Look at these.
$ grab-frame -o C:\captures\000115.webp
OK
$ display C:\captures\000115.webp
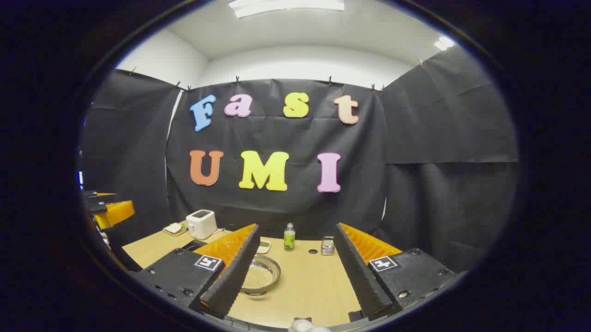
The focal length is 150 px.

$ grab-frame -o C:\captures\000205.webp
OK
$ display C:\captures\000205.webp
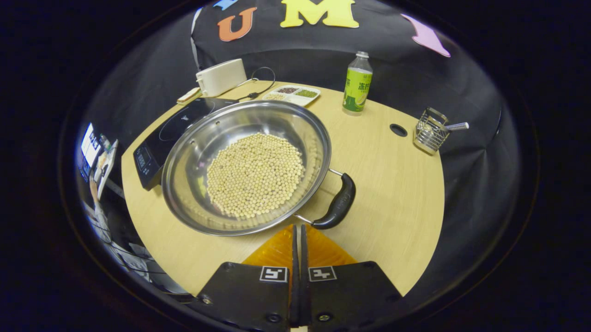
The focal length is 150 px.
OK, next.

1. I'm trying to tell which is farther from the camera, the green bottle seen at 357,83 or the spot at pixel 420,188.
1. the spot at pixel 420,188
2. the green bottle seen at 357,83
2
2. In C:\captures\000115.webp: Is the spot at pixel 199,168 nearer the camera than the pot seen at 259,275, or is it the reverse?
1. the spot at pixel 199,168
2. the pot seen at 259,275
2
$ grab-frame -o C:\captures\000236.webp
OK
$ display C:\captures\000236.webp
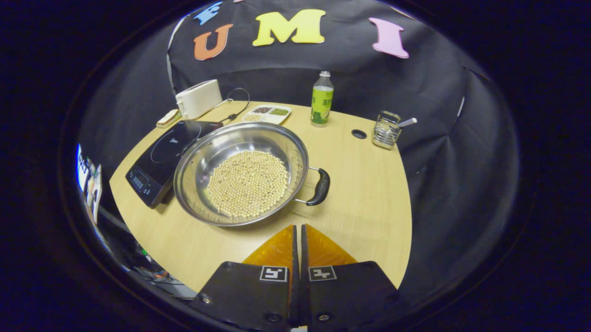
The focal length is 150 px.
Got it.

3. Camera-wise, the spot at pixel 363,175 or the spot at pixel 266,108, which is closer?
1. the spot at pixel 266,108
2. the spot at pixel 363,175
2
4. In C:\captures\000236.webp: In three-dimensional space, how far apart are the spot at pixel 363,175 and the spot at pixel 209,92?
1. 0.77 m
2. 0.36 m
1
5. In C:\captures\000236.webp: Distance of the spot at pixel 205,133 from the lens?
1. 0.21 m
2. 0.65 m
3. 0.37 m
3
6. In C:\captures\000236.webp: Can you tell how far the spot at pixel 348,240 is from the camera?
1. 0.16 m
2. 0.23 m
2
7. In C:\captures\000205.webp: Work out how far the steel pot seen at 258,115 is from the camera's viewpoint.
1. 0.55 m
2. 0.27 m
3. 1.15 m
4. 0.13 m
2
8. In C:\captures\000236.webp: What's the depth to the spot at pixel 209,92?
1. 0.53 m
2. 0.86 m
1
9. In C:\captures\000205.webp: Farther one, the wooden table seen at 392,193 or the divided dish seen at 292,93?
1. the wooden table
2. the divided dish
2
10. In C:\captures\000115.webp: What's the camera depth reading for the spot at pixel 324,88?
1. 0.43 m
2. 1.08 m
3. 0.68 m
2
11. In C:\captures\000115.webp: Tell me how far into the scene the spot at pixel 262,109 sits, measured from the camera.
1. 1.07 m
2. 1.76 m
1
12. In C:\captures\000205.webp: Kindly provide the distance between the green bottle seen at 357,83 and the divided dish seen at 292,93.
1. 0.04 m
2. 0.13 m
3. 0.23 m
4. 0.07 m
3
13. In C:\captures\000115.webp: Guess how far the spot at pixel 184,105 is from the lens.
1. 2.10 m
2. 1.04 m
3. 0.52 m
2
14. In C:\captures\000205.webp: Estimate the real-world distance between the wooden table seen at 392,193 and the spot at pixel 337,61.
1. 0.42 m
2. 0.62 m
2
